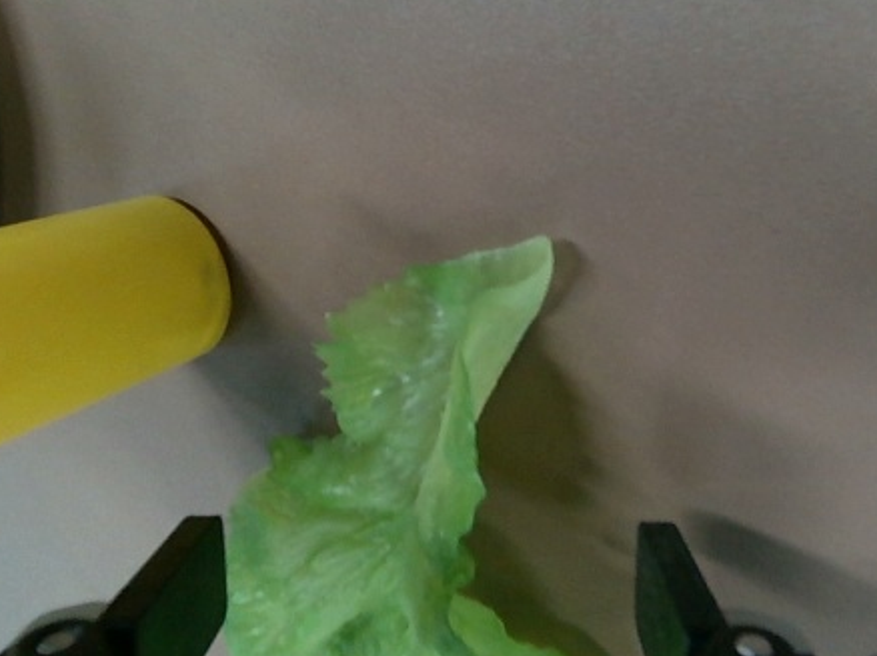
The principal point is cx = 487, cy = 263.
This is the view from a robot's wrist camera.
Operator: where's the limp lettuce leaf relative to the fingertips? xyz in cm, axes x right, y up, z forward
Robot: [-2.1, -1.1, 1.6]
